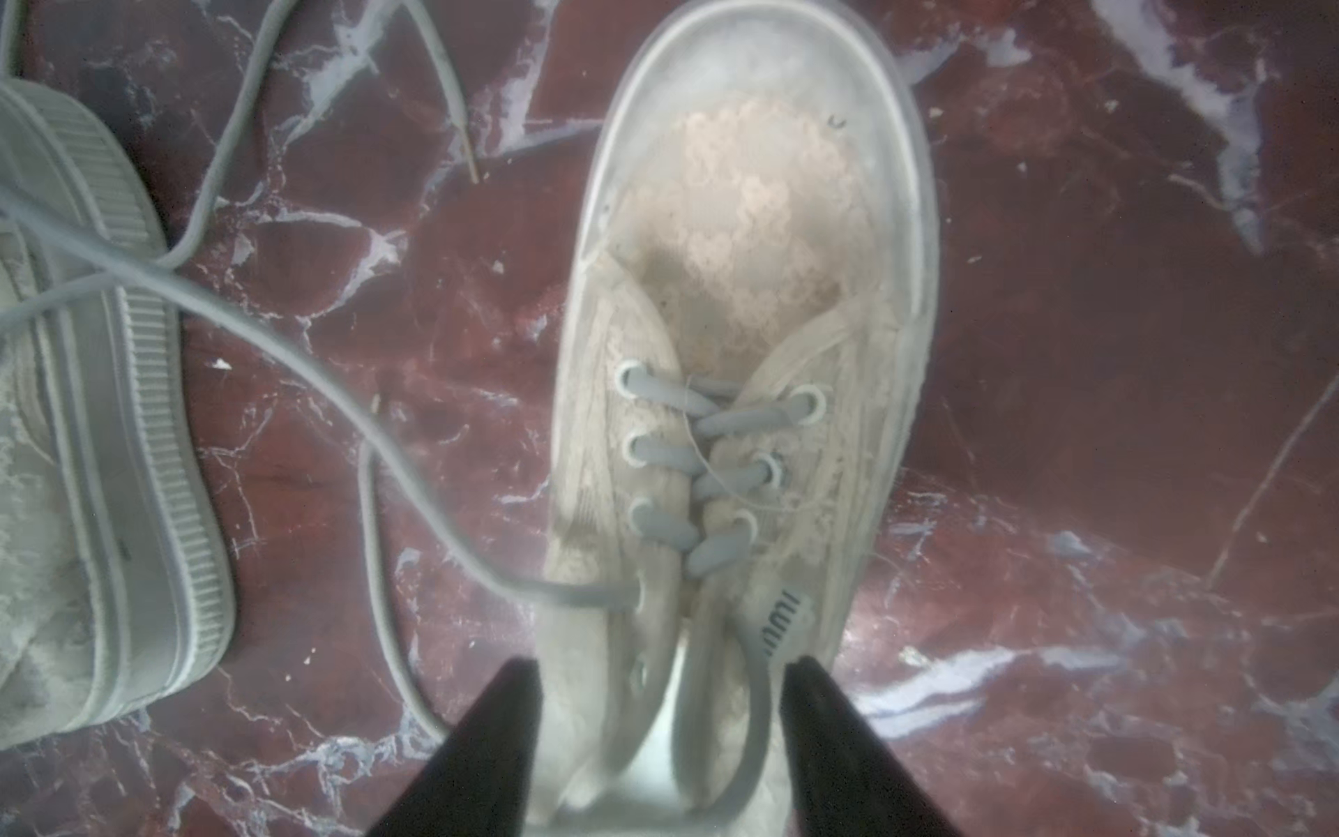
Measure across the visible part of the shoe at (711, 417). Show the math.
Physical size ≈ 8.7 cm
Opposite edges: (555, 396), (905, 444)
Apparent size = sqrt((905 - 555)^2 + (444 - 396)^2) = 353 px
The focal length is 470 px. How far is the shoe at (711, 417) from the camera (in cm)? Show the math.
Depth = focal length * physical size / apparent size = 470 * 8.7 / 353 = 11.6 cm
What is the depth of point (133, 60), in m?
0.21
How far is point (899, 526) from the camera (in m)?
0.15
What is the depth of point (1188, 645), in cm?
13.3
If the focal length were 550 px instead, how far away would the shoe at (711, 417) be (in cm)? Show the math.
Depth = focal length * physical size / apparent size = 550 * 8.7 / 353 = 13.6 cm
